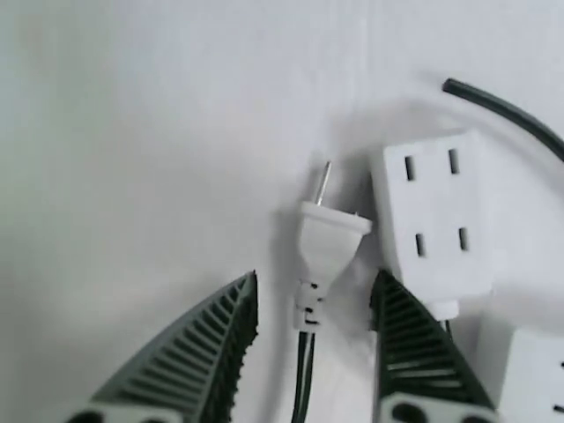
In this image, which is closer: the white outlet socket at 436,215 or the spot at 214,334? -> the spot at 214,334
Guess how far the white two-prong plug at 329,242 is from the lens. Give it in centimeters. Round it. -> 13 centimeters
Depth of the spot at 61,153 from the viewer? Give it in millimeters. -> 141 millimeters
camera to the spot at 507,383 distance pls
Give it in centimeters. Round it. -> 12 centimeters
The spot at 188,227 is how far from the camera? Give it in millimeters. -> 141 millimeters
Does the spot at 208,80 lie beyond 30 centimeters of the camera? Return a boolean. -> false
